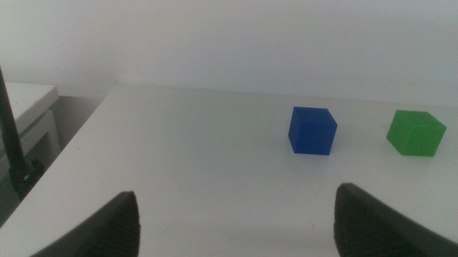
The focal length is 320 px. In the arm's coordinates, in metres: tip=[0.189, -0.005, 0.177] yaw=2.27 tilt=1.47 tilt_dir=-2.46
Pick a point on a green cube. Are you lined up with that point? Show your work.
Green cube: pixel (417, 130)
Going straight down, the gripper lands: below the image
Offset right in the image ≈ 0.271 m
Offset up in the image ≈ 0.304 m
Image right, in the arm's axes = (cos(yaw), sin(yaw)) = (cos(2.27), sin(2.27)) = (-0.644, 0.765)
Image up, in the arm's axes = (-sin(yaw), cos(yaw)) = (-0.765, -0.644)
Move = offset right · image right + offset up · image up = 0.271 · (-0.644, 0.765) + 0.304 · (-0.765, -0.644) = (-0.407, 0.012) m
Target = tip + move = (0.189, -0.005) + (-0.407, 0.012) = (-0.218, 0.007) m
Length of the move = √((-0.407)² + 0.012²) = 0.407 m
Lined up (within 0.02 m)? 0.407 ≥ 0.02, so no
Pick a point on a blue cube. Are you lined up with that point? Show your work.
Blue cube: pixel (313, 124)
Going straight down, the gripper lands: below the image
Offset right in the image ≈ 0.122 m
Offset up in the image ≈ 0.296 m
Image right, in the arm's axes = (cos(yaw), sin(yaw)) = (cos(2.27), sin(2.27)) = (-0.644, 0.765)
Image up, in the arm's axes = (-sin(yaw), cos(yaw)) = (-0.765, -0.644)
Move = offset right · image right + offset up · image up = 0.122 · (-0.644, 0.765) + 0.296 · (-0.765, -0.644) = (-0.305, -0.097) m
Target = tip + move = (0.189, -0.005) + (-0.305, -0.097) = (-0.116, -0.102) m
Length of the move = √((-0.305)² + (-0.097)²) = 0.320 m
Lined up (within 0.02 m)? 0.320 ≥ 0.02, so no
